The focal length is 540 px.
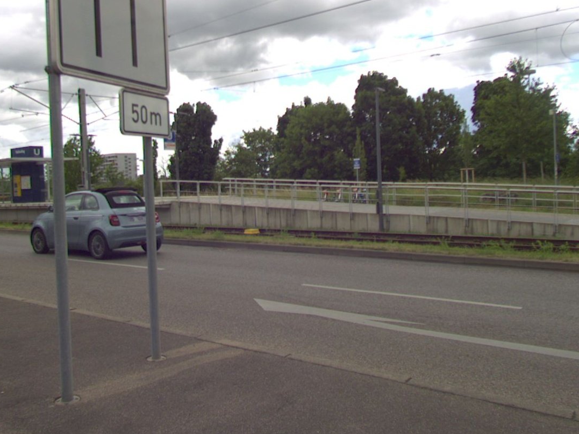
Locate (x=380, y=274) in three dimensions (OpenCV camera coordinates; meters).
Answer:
(1.49, 0.92, 9.14)

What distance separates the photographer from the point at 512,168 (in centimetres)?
3997

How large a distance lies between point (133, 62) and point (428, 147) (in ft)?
147

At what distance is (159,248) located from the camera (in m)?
11.1

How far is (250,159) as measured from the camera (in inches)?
1700

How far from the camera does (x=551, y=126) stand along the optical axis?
99.9 ft

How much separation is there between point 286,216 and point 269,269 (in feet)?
35.5

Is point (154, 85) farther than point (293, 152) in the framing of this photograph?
No

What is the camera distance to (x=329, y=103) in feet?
151

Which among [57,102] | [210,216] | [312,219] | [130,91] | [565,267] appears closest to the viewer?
[57,102]

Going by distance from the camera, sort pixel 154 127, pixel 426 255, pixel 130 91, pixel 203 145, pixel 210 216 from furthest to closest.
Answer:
pixel 203 145 > pixel 210 216 > pixel 426 255 > pixel 154 127 > pixel 130 91

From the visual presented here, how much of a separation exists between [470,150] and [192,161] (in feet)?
97.7

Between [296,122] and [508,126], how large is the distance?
61.0ft

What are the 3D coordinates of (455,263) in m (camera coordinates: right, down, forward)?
(3.01, 0.82, 10.23)

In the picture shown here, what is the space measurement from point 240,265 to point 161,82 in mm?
6428

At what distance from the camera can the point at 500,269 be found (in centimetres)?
965

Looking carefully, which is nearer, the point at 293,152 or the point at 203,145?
the point at 293,152

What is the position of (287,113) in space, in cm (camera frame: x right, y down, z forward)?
(-22, -962, 5056)

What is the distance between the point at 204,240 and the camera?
14.0m

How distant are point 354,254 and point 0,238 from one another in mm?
12854

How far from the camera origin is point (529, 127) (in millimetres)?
30151

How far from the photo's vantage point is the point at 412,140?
43.4 m

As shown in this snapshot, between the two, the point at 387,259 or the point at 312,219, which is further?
the point at 312,219
